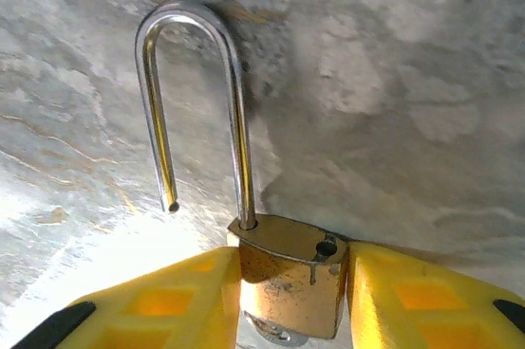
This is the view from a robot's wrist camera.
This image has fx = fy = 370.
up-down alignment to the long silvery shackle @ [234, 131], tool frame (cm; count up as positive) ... 3.5
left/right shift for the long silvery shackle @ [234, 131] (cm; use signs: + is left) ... 1.3
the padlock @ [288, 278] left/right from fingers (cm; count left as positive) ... 0.2
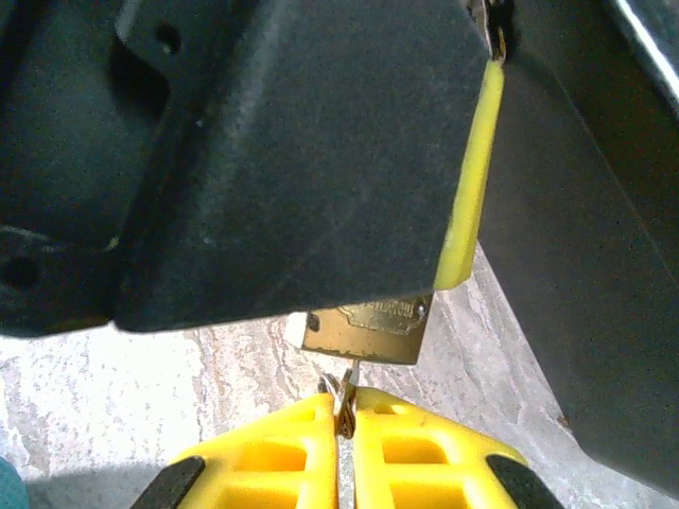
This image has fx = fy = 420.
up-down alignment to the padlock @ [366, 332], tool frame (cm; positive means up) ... 2.9
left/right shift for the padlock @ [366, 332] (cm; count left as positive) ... -0.3
